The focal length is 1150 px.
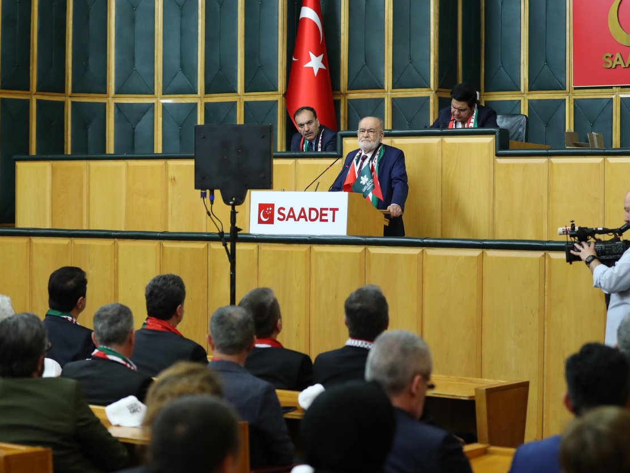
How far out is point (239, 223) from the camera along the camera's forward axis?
9.37 m

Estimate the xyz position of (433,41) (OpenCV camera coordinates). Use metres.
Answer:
(1.14, -1.88, 11.12)

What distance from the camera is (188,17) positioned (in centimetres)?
1207

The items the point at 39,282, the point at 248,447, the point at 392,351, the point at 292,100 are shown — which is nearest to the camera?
the point at 392,351

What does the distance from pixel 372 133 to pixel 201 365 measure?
557 centimetres

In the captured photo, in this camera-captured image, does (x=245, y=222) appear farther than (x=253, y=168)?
Yes

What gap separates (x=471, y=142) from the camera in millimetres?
8407

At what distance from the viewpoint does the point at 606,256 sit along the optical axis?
605 centimetres

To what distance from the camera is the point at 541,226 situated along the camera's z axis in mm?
8120

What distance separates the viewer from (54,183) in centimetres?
999

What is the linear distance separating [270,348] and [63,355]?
108 centimetres

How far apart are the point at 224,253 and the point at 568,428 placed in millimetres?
5335

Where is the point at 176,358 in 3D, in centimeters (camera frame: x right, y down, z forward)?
(-61, 54, 504)

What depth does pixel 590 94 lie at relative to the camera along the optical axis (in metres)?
11.4

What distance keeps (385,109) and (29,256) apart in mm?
4317

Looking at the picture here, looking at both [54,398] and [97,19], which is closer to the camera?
[54,398]

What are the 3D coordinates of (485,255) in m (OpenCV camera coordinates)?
(0.98, 0.11, 6.64)

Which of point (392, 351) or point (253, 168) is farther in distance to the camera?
point (253, 168)

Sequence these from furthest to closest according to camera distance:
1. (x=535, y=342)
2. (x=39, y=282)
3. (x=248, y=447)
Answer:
1. (x=39, y=282)
2. (x=535, y=342)
3. (x=248, y=447)

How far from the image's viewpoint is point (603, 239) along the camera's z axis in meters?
7.17

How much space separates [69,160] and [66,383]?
257 inches

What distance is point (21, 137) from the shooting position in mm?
11831

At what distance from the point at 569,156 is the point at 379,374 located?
5.13m
